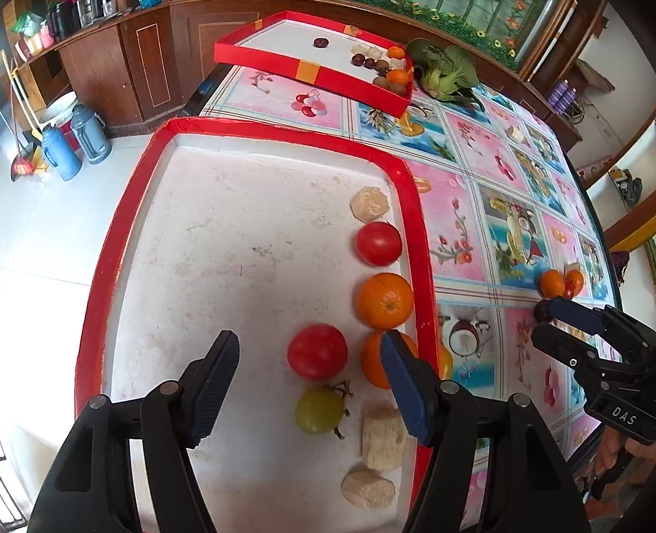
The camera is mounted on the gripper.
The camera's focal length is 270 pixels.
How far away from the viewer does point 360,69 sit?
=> 31.2 centimeters
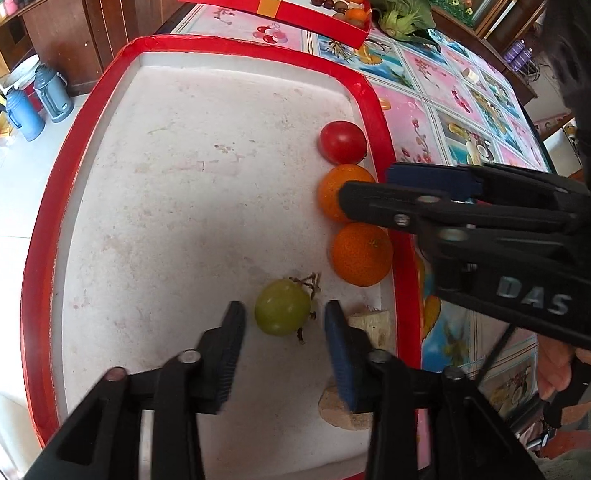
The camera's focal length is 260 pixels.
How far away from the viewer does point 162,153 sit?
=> 13.8 centimeters
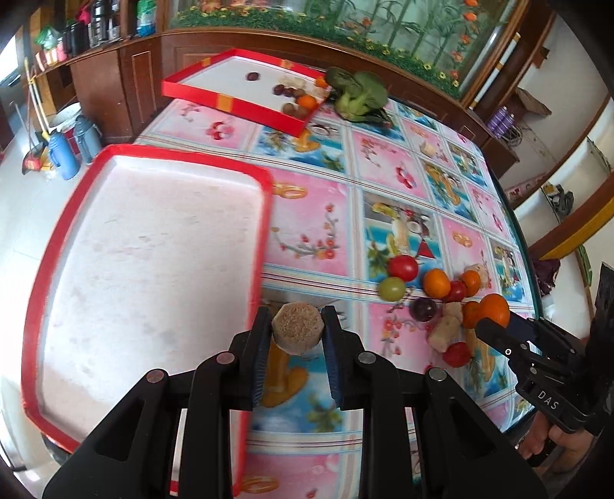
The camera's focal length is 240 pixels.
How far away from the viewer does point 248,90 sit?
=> 34.6 centimeters
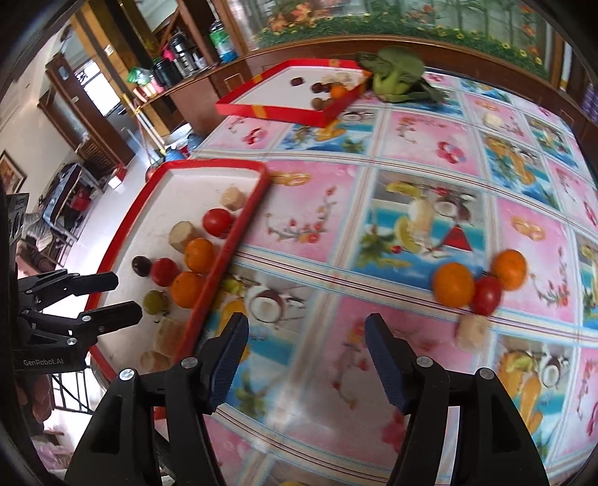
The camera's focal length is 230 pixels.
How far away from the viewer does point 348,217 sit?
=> 21.8 centimeters
